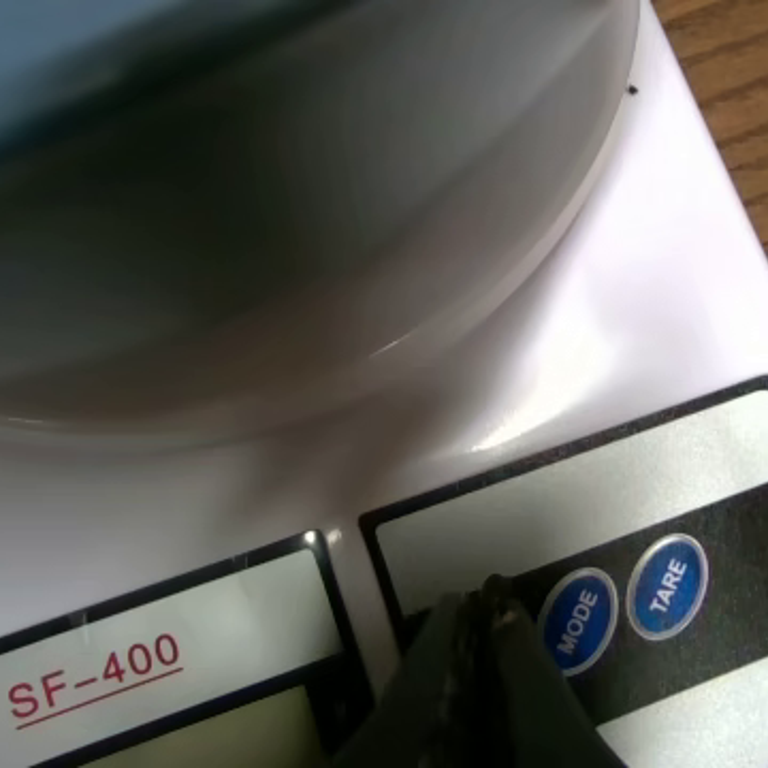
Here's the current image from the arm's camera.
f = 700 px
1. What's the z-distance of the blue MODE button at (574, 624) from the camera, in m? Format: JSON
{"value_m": 0.099}
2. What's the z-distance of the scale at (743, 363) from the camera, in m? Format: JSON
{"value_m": 0.106}
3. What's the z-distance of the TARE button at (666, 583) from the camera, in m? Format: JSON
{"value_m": 0.100}
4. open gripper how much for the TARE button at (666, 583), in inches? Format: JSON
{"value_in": 0.5}
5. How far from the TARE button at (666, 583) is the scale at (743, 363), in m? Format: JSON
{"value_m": 0.035}
